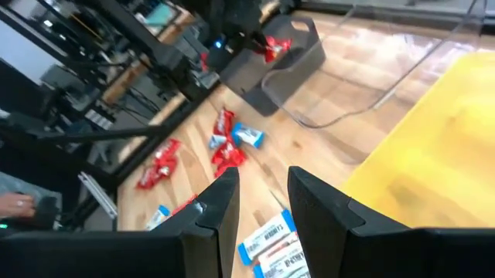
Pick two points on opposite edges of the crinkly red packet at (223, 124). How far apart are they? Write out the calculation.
True size: about 6.1 cm
Edges: (220, 135), (228, 110)
Apparent size = sqrt((228 - 220)^2 + (135 - 110)^2) = 26 px
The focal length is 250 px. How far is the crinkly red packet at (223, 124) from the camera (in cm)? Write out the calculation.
Depth = focal length * true size / apparent size = 250 * 6.1 / 26 = 58.7 cm
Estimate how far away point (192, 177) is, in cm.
54.4
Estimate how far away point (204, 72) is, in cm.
74.4
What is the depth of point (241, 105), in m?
0.58
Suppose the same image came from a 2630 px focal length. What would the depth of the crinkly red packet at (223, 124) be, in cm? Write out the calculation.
Depth = focal length * true size / apparent size = 2630 * 6.1 / 26 = 617.0 cm
